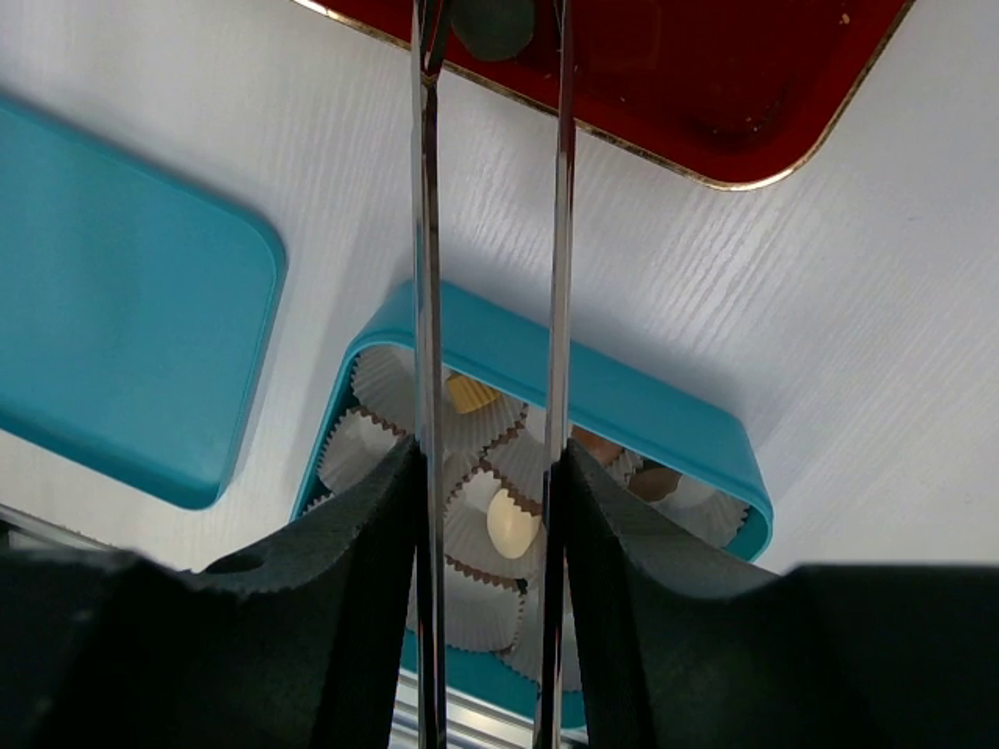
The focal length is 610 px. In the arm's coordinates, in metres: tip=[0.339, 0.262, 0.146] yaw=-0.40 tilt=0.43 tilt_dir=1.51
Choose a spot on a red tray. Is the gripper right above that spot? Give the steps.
Red tray: pixel (726, 92)
Where the gripper would land: (540, 282)
Error right in the image ~ 0.064 m
Error up in the image ~ 0.076 m
Image right, in the arm's axes = (cos(yaw), sin(yaw)) = (cos(-0.40), sin(-0.40)) = (0.921, -0.389)
Image up, in the arm's axes = (-sin(yaw), cos(yaw)) = (0.389, 0.921)
Move = error right * image right + error up * image up = 0.064 * (0.921, -0.389) + 0.076 * (0.389, 0.921) = (0.089, 0.045) m
Target = tip + move = (0.339, 0.262) + (0.089, 0.045) = (0.428, 0.307) m
Distance to move = sqrt(0.089**2 + 0.045**2) = 0.100 m
Lined up (within 0.02 m)? 0.100 >= 0.02, so no
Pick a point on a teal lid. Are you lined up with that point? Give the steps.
Teal lid: pixel (141, 281)
Where the gripper would land: (540, 282)
Error right in the image ~ -0.191 m
Error up in the image ~ -0.009 m
Image right, in the arm's axes = (cos(yaw), sin(yaw)) = (cos(-0.40), sin(-0.40)) = (0.921, -0.389)
Image up, in the arm's axes = (-sin(yaw), cos(yaw)) = (0.389, 0.921)
Move = error right * image right + error up * image up = -0.191 * (0.921, -0.389) + (-0.009) * (0.389, 0.921) = (-0.179, 0.066) m
Target = tip + move = (0.339, 0.262) + (-0.179, 0.066) = (0.160, 0.328) m
Distance to move = sqrt((-0.179)**2 + 0.066**2) = 0.191 m
Lined up (within 0.02 m)? 0.191 >= 0.02, so no
